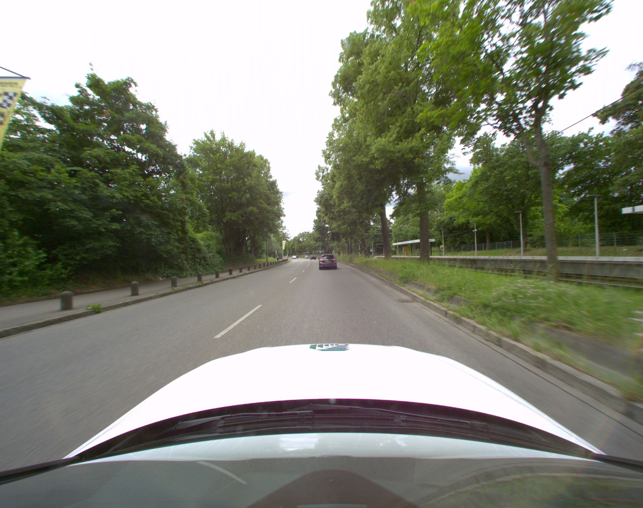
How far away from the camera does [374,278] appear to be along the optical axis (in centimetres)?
1452

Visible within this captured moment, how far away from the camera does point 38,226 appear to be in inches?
439

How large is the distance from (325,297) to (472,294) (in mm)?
4469

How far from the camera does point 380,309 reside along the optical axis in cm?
667

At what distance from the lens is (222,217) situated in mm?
29640

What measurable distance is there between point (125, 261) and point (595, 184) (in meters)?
36.9

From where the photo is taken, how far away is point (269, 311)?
21.7ft

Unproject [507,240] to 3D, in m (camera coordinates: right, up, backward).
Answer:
(32.32, 2.07, -42.79)

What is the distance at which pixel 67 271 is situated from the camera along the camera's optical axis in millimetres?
10279

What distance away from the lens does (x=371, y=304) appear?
7249 mm

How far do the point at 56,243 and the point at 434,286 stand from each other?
16.8m

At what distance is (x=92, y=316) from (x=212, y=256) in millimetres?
15874

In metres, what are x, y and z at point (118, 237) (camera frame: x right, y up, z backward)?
(-12.12, 0.90, -14.07)

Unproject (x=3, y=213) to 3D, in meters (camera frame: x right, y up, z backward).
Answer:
(-11.69, 1.38, -8.71)

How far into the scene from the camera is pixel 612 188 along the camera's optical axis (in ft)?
60.0

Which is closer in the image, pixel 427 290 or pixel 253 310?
pixel 253 310

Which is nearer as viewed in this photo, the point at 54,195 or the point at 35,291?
the point at 35,291

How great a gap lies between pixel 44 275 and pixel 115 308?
14.7ft

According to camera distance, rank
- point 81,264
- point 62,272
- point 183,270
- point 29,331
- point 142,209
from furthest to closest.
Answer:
1. point 183,270
2. point 142,209
3. point 81,264
4. point 62,272
5. point 29,331

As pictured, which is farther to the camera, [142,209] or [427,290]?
[142,209]

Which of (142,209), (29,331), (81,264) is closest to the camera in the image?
(29,331)

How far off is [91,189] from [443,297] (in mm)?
16301

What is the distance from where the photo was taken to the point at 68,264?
1067cm
